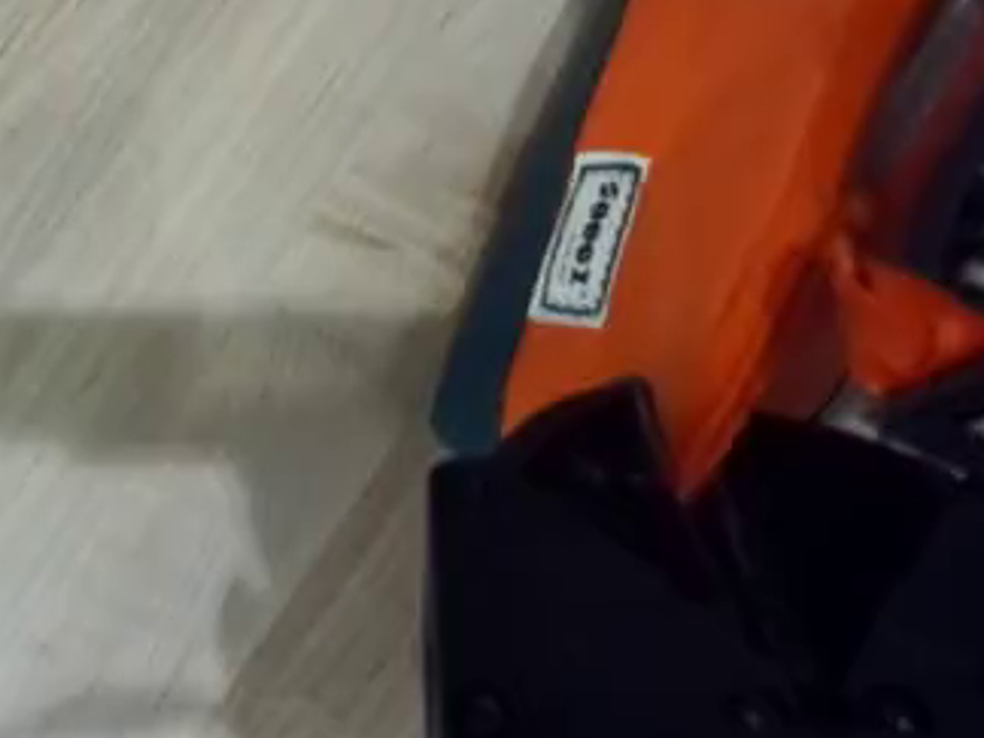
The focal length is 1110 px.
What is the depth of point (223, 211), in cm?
25.8
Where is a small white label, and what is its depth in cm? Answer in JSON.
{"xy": [590, 241], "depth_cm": 21.0}
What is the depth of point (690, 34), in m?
0.20
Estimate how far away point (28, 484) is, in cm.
24.5
